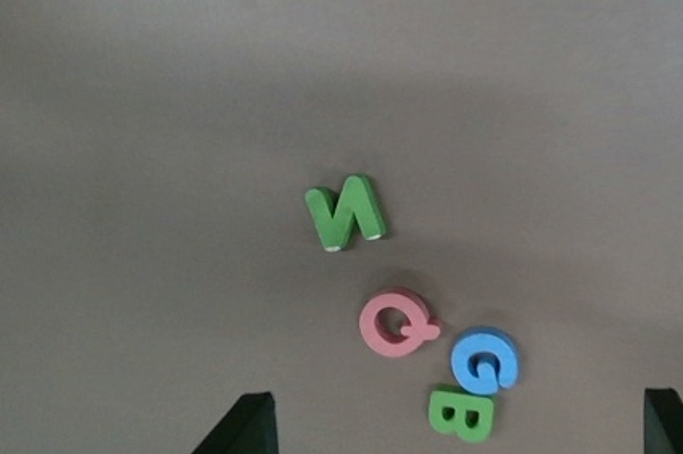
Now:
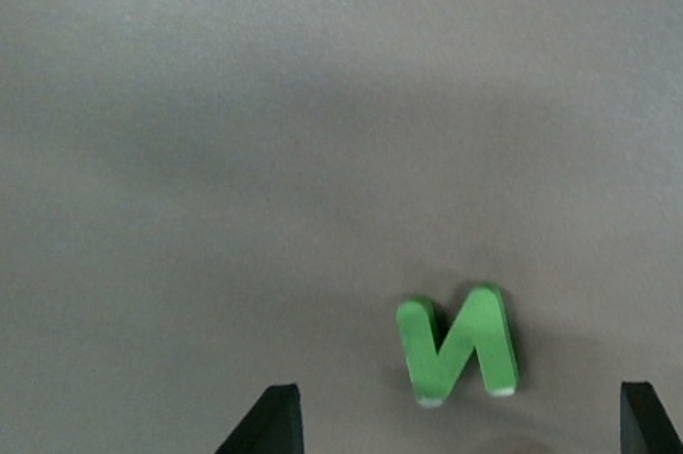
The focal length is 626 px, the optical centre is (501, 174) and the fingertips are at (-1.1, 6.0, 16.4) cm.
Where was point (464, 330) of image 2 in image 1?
[346, 202]
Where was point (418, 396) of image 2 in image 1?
[325, 246]
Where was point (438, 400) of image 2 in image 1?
[337, 247]
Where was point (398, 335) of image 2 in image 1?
[308, 210]
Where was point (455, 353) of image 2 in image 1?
[342, 217]
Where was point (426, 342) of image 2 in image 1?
[325, 212]
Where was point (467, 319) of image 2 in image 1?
[347, 195]
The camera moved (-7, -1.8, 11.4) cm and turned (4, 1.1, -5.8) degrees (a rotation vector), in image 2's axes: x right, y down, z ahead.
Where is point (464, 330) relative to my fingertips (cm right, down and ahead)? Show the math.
Match in image 1: (346, 202)
Lens distortion: small
Without the rotation = (346, 202) rotated by (-4, -1.1, 5.8) degrees = (328, 230)
Disparity in x = 328 - 464 = -136 px
Pixels from centre = 328 - 501 = -173 px
Depth = (focal length · move right - pixels from centre · move ahead) / disparity = (626 · (-7) - (-173) · 11.4) / (-136) = (-4382 - (-1972.2)) / (-136) = -2409.8 / (-136) = 17.7 cm
Right of the camera = (x - centre x) · depth / focal length = (464 - 501) · 17.7 / 626 = -1.0 cm
Down from the camera = (y - centre y) · depth / focal length = (330 - 174) · 17.7 / 626 = 4.4 cm
Offset = (right, down, depth) - fingertips = (-1.0, 4.4, 17.7) - (-1.1, 6.0, 16.4) = (0.1, -1.6, 1.3) cm
Between the fingers? maybe
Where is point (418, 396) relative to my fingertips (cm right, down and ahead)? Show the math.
Match in image 1: (325, 246)
Lens distortion: small
Without the rotation = (325, 246) rotated by (-4, -1.1, 5.8) degrees = (301, 272)
Disparity in y = 272 - 396 = -124 px
Pixels from centre = 272 - 174 = 98 px
Depth = (focal length · move down - pixels from centre · move ahead) / disparity = (626 · (-1.8) - 98 · 11.4) / (-124) = (-1126.8 - 1117.2) / (-124) = -2244 / (-124) = 18.1 cm
Right of the camera = (x - centre x) · depth / focal length = (418 - 501) · 18.1 / 626 = -2.4 cm
Down from the camera = (y - centre y) · depth / focal length = (396 - 174) · 18.1 / 626 = 6.4 cm
Offset = (right, down, depth) - fingertips = (-2.4, 6.4, 18.1) - (-1.1, 6.0, 16.4) = (-1.3, 0.4, 1.7) cm
Between the fingers? no
